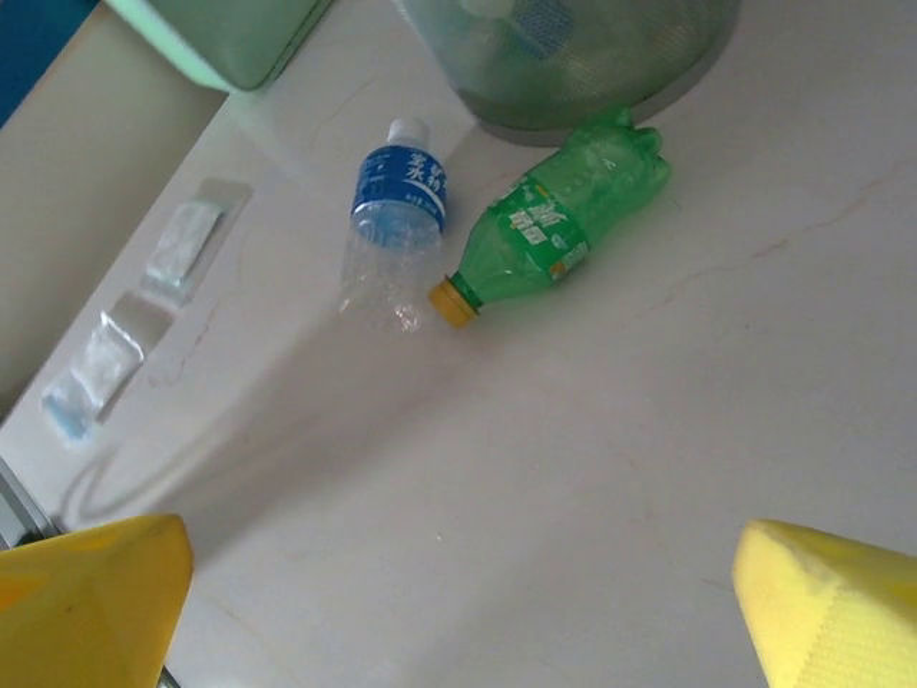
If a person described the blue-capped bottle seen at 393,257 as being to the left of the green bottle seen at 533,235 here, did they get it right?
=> yes
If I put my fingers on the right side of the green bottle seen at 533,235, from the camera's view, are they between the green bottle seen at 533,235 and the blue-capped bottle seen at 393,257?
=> no
